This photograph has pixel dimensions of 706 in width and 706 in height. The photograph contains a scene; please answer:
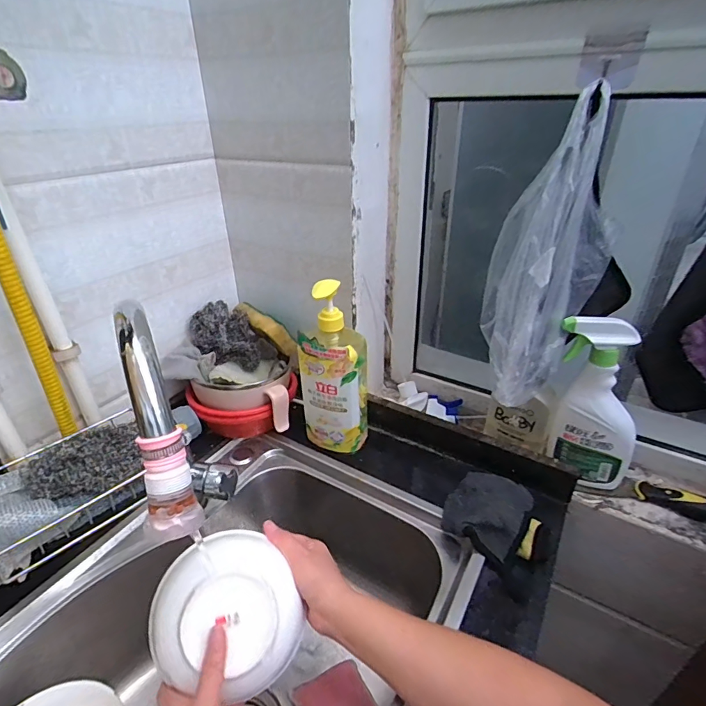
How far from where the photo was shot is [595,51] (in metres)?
0.44

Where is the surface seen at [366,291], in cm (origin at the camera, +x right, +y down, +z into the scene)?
(2.2, -9.8, 66.7)

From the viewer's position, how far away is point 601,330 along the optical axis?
0.51 meters

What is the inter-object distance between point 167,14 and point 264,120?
0.554 feet

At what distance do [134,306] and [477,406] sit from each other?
570mm

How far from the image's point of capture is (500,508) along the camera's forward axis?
1.713 feet

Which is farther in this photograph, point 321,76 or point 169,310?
point 169,310

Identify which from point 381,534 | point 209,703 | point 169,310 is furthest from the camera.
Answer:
point 169,310

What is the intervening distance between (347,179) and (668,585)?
70.2 centimetres

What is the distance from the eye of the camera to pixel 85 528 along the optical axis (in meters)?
0.42

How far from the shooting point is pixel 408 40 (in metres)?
0.53

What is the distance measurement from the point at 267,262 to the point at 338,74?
0.958 feet

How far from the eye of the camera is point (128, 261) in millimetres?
585

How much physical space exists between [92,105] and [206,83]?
6.70 inches

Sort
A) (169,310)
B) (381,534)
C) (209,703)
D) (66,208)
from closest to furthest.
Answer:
1. (209,703)
2. (66,208)
3. (381,534)
4. (169,310)

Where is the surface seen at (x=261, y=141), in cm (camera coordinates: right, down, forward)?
(-12.9, -29.8, 59.4)

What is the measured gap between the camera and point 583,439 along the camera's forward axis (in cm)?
56.8

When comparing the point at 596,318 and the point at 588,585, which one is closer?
the point at 596,318

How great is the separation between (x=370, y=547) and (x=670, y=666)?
0.49m

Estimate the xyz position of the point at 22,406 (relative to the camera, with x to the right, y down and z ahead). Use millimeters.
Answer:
(-402, 66, 512)

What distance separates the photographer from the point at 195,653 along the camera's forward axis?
1.216 ft

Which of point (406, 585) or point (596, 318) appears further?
point (406, 585)

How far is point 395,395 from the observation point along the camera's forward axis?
2.612ft
